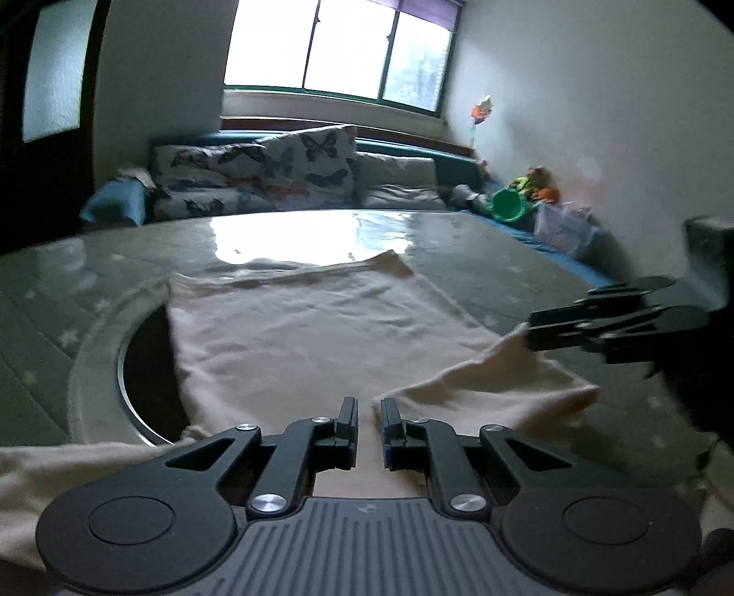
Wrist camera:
Which is closer to where the photo was taken from, the spot at [533, 128] or the spot at [261, 379]? spot at [261, 379]
I want to know how far the spot at [252, 139] is from the camera. Give it in m. Number only. 1.63
From where this photo was taken, how far away is the spot at [390, 375], in m? Number only. 0.27
distance camera the spot at [371, 135]
Give it in m. Number only. 2.30
How far away from the viewer does the spot at [358, 222] sit, in m? Number only. 0.58
Depth to the spot at [563, 179], please. Give it in m. Number only. 2.00
Between the spot at [390, 375] and the spot at [563, 179], how far is it, in m? Number only. 2.45
